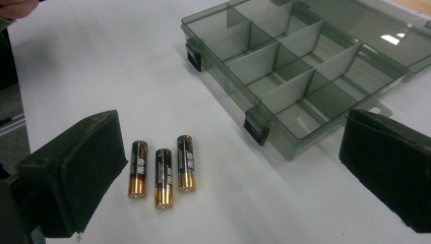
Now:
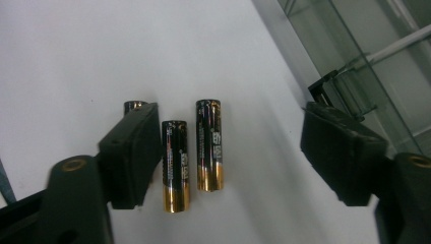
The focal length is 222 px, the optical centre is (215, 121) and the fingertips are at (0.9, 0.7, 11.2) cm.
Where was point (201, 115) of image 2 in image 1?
[180, 144]
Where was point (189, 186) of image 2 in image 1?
[172, 189]
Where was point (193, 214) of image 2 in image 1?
[174, 213]
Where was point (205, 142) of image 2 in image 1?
[182, 159]
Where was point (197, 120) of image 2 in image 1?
[177, 148]
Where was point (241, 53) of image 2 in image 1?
[204, 113]
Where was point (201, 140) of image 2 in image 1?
[180, 158]
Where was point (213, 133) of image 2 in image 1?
[187, 153]
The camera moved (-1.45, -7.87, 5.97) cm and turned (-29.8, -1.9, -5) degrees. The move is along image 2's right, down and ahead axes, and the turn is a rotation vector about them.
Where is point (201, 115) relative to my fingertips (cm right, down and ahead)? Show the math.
In image 1: (180, 144)
Lens distortion: small
With the camera's turn undone = (180, 144) rotated by (29.8, 1.9, 5) degrees = (188, 20)
Shift in y = 20 − 115 = -95 px
Pixels from centre = 20 − 121 = -101 px
Depth = (focal length × move down − pixels from centre × move ahead) / shift = (222 × (-7.87) − (-101) × 5.97) / (-95) = (-1747.14 − (-602.97)) / (-95) = -1144.17 / (-95) = 12.0 cm
Right of the camera = (x − centre x) × depth / focal length = (201 − 215) × 12.0 / 222 = -0.8 cm
Down from the camera = (y − centre y) × depth / focal length = (115 − 121) × 12.0 / 222 = -0.3 cm
From the fingertips = (right, down, depth) − fingertips = (-0.8, -0.3, 12.0) − (0.9, 0.7, 11.2) = (-1.7, -1.0, 0.8) cm
Between the fingers? maybe
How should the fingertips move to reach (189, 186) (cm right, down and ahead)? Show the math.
In image 1: (172, 189)
Lens distortion: small
With the camera's turn undone = (172, 189) rotated by (29.8, 1.9, 5) degrees = (180, 67)
Shift in y = 67 − 186 = -119 px
Pixels from centre = 67 − 121 = -54 px
Depth = (focal length × move down − pixels from centre × move ahead) / shift = (222 × (-7.87) − (-54) × 5.97) / (-119) = (-1747.14 − (-322.38)) / (-119) = -1424.76 / (-119) = 12.0 cm
Right of the camera = (x − centre x) × depth / focal length = (189 − 215) × 12.0 / 222 = -1.4 cm
Down from the camera = (y − centre y) × depth / focal length = (186 − 121) × 12.0 / 222 = 3.5 cm
From the fingertips = (right, down, depth) − fingertips = (-1.4, 3.5, 12.0) − (0.9, 0.7, 11.2) = (-2.3, 2.8, 0.8) cm
Between the fingers? no
